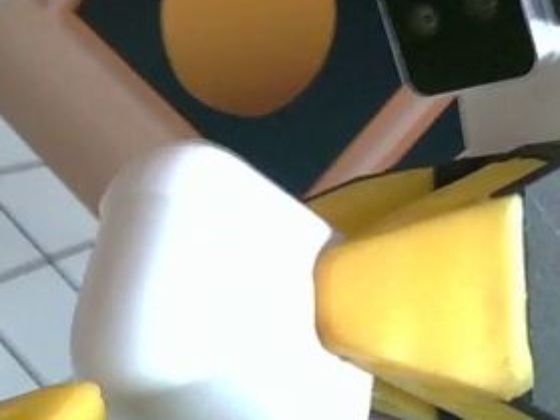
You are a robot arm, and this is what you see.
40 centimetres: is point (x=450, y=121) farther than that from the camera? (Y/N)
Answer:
Y
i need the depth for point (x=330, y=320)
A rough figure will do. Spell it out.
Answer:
Thirteen centimetres
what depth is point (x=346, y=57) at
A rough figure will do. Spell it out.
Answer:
Seventy-two centimetres
